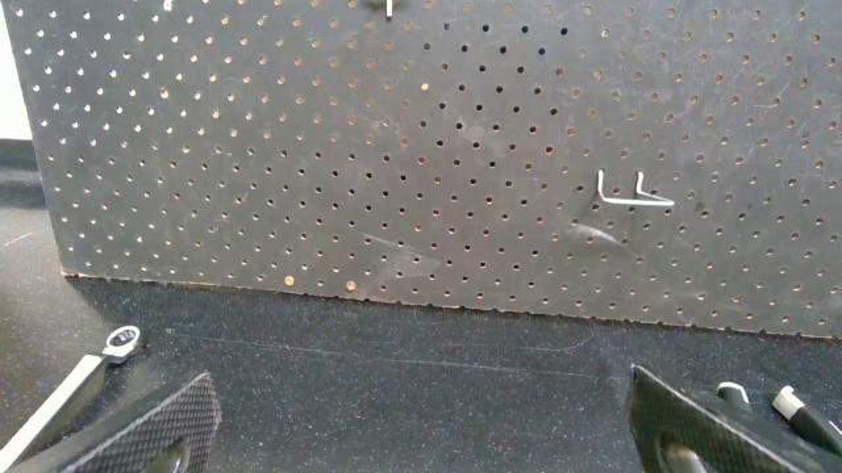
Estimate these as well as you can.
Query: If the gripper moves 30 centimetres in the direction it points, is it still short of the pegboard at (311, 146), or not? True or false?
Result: False
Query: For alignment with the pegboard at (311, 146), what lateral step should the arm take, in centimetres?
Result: Roughly 9.2 centimetres to the left for the pegboard at (311, 146).
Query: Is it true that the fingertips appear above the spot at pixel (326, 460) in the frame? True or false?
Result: True.
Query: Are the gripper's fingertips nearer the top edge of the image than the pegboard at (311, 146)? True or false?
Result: False.
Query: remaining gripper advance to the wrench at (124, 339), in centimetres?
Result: Around 15.9 centimetres forward.
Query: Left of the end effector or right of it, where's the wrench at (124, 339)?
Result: left
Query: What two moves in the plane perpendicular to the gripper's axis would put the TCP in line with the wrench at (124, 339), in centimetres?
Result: The sideways and vertical offset from the gripper's axis to the wrench at (124, 339) is 22.2 centimetres to the left and 13.1 centimetres down.
